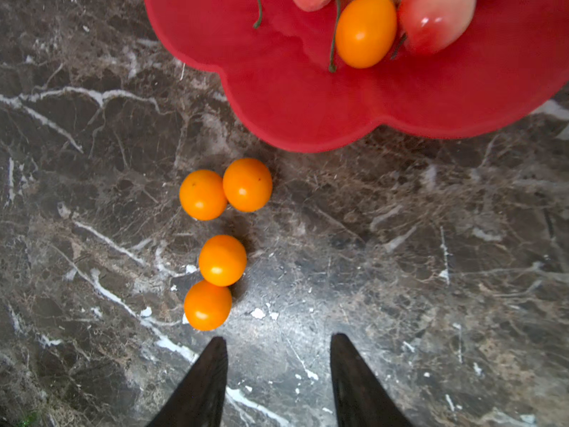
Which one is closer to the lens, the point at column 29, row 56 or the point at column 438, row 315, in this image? That's the point at column 438, row 315.
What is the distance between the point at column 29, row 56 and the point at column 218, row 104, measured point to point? It comes to 20.1 centimetres.
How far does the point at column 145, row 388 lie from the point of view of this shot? 21.0 centimetres or so.
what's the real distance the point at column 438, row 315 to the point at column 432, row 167 About 8.9 centimetres apart.
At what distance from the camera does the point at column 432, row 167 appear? Somewhere near 15.4 centimetres.
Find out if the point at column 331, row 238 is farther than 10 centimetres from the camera Yes.
